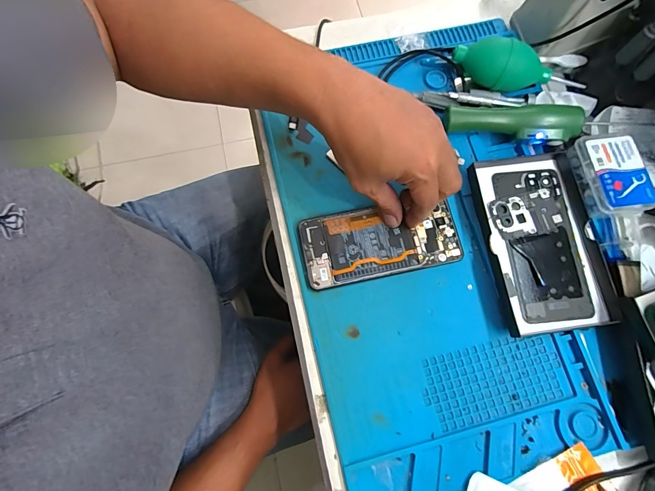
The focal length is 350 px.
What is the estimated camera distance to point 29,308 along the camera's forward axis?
226 millimetres

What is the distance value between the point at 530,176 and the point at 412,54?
19.5 cm

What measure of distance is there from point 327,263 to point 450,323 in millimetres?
135

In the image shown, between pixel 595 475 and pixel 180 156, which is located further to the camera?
pixel 180 156

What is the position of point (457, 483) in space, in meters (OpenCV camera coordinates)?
(0.114, 0.210, 0.307)

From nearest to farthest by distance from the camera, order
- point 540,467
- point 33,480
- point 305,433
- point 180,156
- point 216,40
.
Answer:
1. point 33,480
2. point 216,40
3. point 540,467
4. point 305,433
5. point 180,156

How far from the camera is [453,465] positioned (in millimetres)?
311

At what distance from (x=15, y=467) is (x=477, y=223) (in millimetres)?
396

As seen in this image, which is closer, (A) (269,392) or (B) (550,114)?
(B) (550,114)

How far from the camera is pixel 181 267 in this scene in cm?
39.2

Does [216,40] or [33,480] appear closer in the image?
[33,480]

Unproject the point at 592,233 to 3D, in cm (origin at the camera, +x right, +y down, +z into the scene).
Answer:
(26.7, -1.2, 34.6)

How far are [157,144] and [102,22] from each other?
3.370 ft

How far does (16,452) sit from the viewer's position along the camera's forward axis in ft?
0.644

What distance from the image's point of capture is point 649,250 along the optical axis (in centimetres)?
33.5

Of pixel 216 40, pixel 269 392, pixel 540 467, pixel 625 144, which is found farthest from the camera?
pixel 269 392

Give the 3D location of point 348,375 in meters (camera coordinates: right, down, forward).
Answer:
(0.020, 0.122, 0.328)

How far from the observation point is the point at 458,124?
36.4cm

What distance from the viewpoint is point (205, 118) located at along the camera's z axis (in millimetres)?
1189

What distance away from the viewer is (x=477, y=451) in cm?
31.5

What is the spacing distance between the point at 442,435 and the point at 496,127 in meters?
0.311

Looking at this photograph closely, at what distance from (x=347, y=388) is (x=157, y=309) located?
0.192m

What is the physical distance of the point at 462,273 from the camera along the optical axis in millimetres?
350
